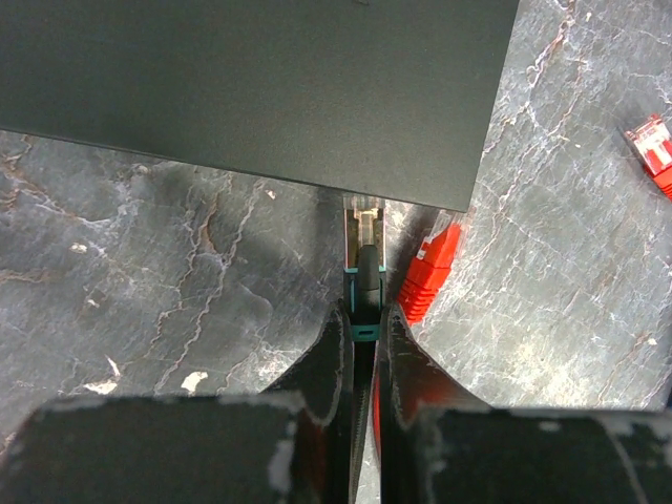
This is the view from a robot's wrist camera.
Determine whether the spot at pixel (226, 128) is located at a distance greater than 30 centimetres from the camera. No
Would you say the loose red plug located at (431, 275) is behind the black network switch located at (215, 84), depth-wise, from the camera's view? Yes
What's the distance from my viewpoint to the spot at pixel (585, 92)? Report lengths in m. I'd say 0.156 metres.
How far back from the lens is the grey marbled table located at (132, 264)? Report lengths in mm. That's 133 millimetres.
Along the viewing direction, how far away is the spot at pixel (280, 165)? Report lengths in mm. Estimated at 114 millimetres.
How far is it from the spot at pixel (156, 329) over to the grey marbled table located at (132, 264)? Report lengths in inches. That's roughly 0.8 inches.
